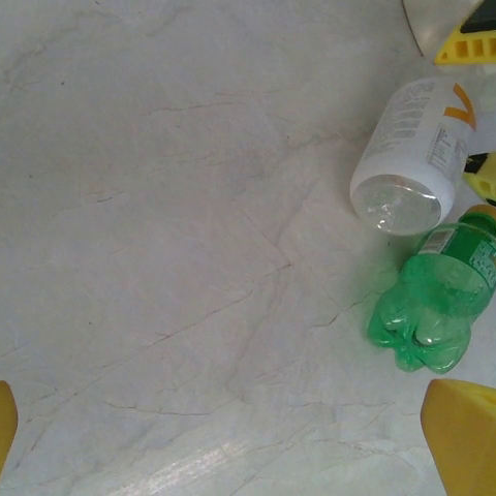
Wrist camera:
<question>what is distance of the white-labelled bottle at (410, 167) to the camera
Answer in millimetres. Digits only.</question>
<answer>248</answer>
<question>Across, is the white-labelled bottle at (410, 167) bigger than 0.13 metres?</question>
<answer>No.</answer>
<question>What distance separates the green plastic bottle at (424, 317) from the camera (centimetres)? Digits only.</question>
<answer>25.7</answer>
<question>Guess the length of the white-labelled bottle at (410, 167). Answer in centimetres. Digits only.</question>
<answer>11.7</answer>
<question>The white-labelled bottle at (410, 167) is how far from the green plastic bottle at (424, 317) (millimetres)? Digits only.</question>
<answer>95</answer>
